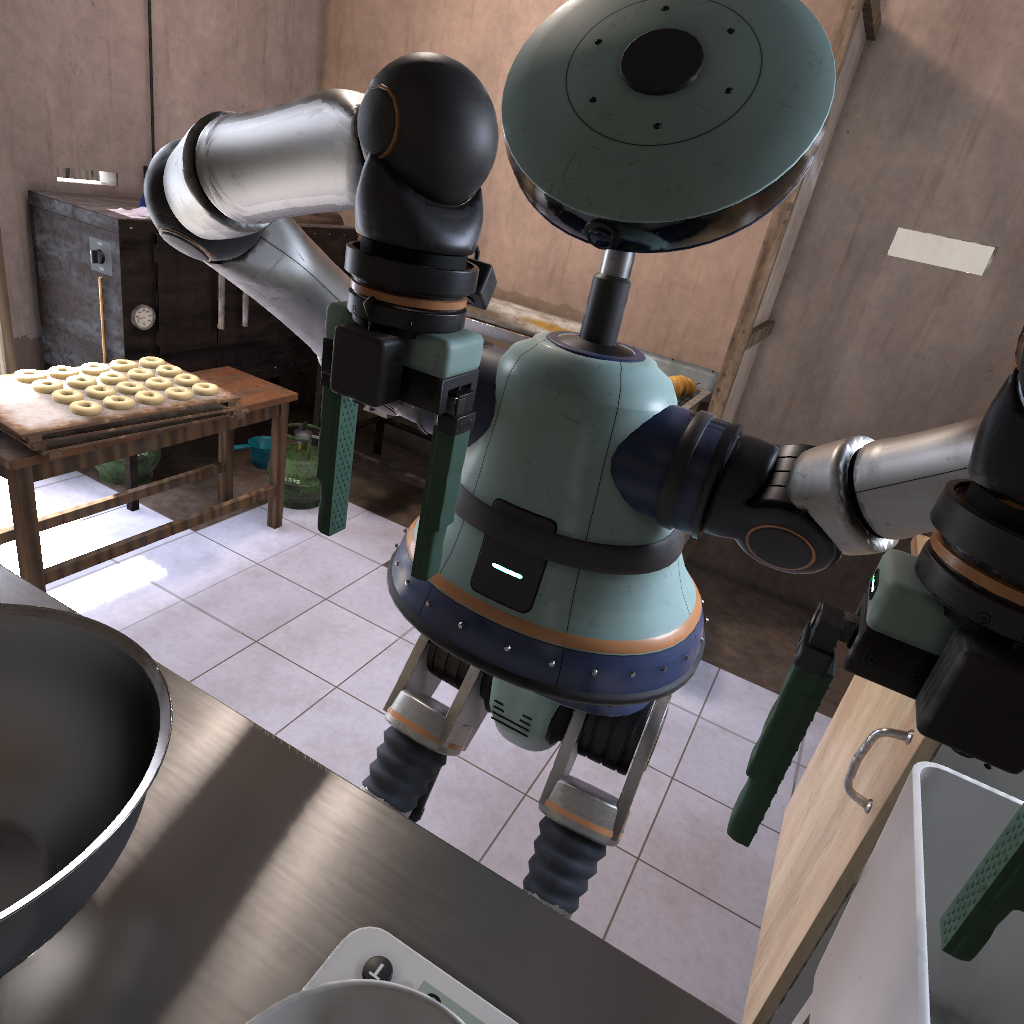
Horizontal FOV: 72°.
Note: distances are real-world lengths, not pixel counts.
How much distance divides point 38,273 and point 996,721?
289.8 centimetres

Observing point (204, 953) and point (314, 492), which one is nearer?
point (204, 953)

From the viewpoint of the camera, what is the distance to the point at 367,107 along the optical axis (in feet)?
1.053

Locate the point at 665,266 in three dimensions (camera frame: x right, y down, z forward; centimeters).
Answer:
(59.1, -94.6, 270.4)

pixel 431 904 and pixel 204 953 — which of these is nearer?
pixel 204 953

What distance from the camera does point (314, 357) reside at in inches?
121.97

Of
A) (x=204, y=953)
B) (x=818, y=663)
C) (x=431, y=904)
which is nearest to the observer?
(x=818, y=663)

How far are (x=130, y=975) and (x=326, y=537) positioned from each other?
2.297 meters

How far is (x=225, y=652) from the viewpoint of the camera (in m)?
1.982

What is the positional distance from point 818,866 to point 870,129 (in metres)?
2.253

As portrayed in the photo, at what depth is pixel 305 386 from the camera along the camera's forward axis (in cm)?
373.8

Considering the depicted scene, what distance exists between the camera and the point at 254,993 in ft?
1.337

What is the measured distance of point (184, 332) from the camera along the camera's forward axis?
243.5cm

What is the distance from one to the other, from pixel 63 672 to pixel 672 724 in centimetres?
184.9

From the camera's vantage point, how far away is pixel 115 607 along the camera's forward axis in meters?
2.061

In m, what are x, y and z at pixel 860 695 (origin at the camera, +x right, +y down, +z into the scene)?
(0.660, 0.347, 1.328)

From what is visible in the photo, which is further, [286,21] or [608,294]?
[286,21]

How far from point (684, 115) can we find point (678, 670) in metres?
0.531

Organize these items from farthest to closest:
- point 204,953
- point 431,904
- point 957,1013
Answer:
point 957,1013 > point 431,904 > point 204,953

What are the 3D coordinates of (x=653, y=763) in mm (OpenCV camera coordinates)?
(387, 688, 1919)

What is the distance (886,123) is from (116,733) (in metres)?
2.700

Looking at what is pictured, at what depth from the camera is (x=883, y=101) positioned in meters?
2.241

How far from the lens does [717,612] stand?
2.710m
